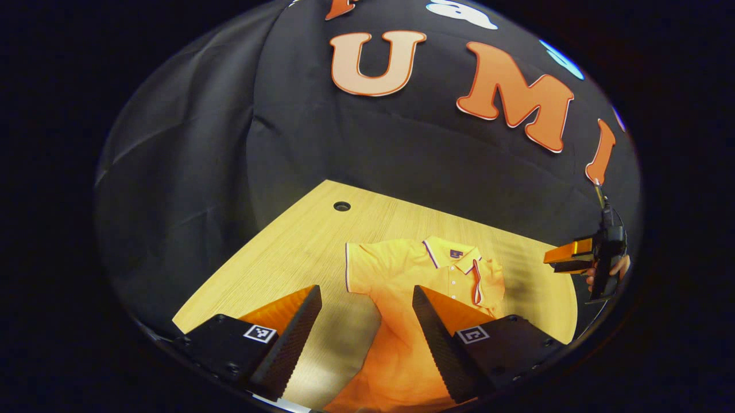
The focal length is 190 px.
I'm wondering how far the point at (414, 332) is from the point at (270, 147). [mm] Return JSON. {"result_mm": 794}
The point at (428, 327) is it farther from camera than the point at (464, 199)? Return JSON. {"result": false}
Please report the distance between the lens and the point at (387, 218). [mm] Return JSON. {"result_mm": 584}
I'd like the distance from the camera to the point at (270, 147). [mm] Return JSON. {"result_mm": 607}
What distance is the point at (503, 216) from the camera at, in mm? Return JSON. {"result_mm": 540}
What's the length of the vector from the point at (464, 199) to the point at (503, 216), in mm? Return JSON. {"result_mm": 183}
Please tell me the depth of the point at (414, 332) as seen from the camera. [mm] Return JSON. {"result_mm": 263}
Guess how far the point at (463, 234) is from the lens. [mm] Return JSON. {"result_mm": 548}
